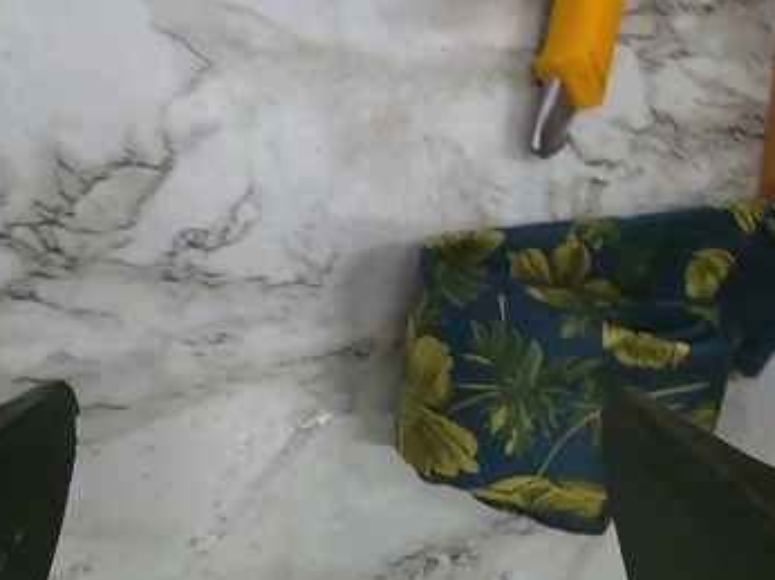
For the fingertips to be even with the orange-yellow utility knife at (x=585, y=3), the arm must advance 15.6 cm.
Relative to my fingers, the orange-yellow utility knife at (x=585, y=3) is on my right.
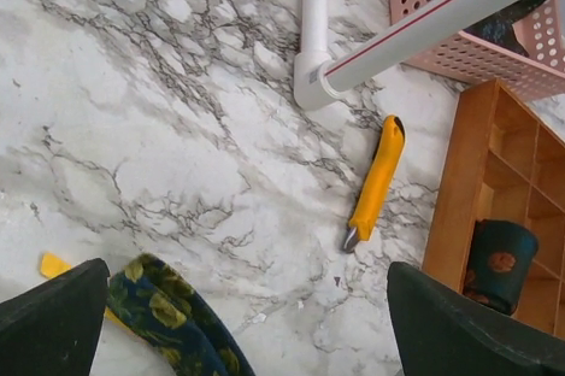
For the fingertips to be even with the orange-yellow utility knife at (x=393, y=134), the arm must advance 27.0 cm.
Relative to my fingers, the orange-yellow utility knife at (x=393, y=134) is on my right.
